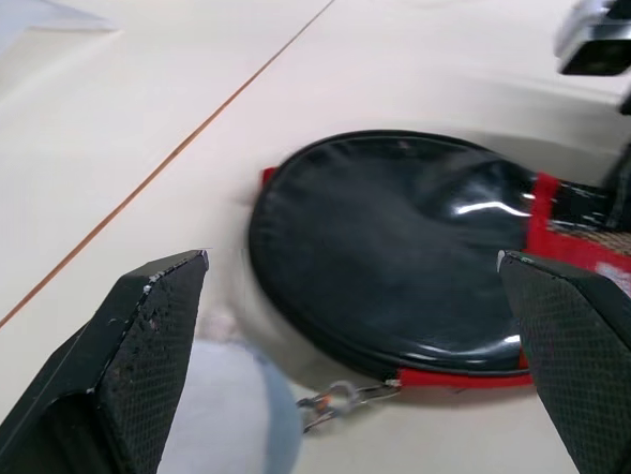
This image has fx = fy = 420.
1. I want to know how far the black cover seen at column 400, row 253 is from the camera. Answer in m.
Around 0.237 m.
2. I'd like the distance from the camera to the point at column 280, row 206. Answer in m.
Around 0.259 m.
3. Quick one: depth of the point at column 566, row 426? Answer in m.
Around 0.076 m.
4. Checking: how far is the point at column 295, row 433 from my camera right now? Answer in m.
Around 0.187 m.
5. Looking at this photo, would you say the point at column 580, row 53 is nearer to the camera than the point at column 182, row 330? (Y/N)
N.
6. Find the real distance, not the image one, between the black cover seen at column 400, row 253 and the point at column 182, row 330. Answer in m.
Around 0.169 m.
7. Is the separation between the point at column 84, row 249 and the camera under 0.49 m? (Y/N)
Y.
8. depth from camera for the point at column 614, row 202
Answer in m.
Around 0.250 m.
